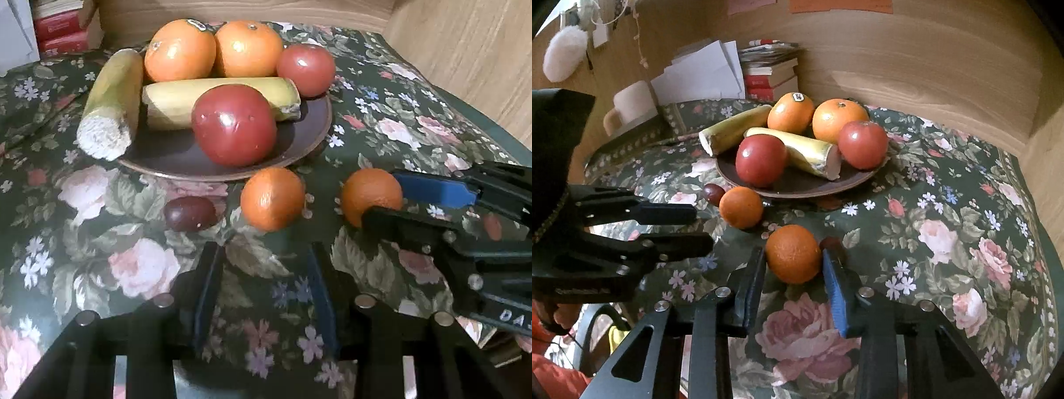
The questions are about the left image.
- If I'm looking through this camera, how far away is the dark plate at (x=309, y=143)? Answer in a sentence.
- I'd estimate 6.9 inches.
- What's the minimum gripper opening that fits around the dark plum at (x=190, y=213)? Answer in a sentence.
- It's about 0.8 inches across.
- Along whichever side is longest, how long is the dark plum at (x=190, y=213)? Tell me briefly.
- 1.1 inches end to end.
